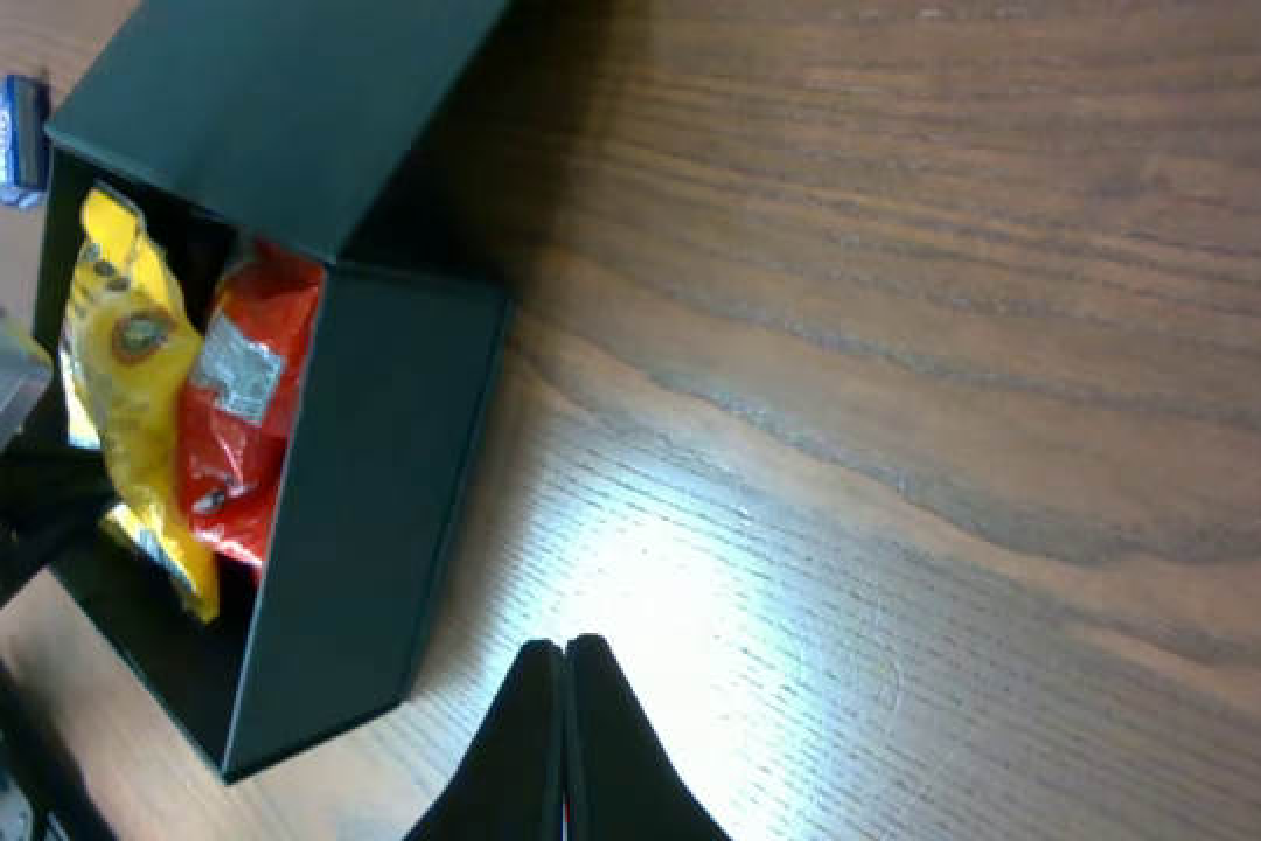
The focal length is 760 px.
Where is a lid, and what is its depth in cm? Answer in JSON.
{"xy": [258, 103], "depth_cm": 25.3}
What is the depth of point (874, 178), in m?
0.20
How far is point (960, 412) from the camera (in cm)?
19.0
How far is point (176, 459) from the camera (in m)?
0.29
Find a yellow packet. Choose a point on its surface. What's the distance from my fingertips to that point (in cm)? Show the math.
Where the fingertips would meet: at (552, 695), depth ≈ 9.5 cm
Yellow packet: at (131, 342), depth ≈ 27.9 cm
Forward = object depth - fingertip depth = 27.9 - 9.5 = 18.4 cm
Right of the fingertips ≈ -15.6 cm
Down from the fingertips ≈ -6.2 cm
Total distance = sqrt(forward^2 + right^2 + down^2) = sqrt(18.4^2 + (-15.6)^2 + (-6.2)^2) = 24.9 cm
